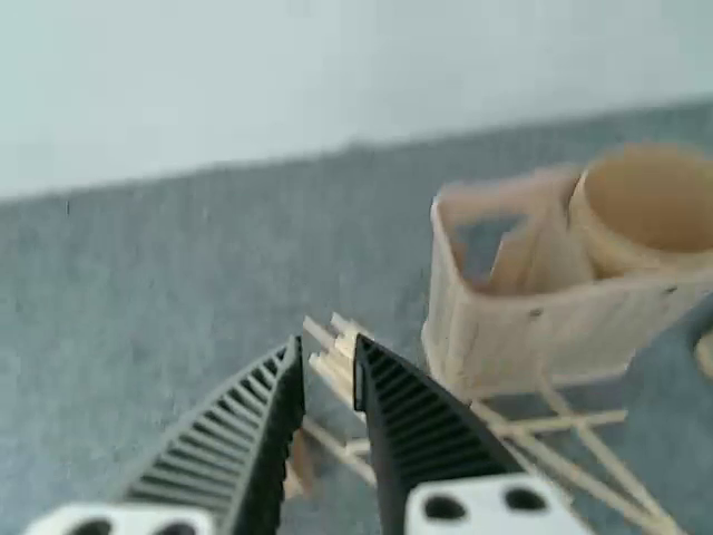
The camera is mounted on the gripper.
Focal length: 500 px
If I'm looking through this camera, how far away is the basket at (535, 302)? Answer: 25.2 centimeters
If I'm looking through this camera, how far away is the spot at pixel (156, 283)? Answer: 43.1 centimeters
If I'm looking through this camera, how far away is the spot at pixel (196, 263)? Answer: 44.0 centimeters
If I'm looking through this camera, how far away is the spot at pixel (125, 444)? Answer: 36.2 centimeters
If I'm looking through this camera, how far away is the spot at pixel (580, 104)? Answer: 52.1 centimeters
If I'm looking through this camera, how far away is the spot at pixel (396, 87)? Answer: 48.3 centimeters
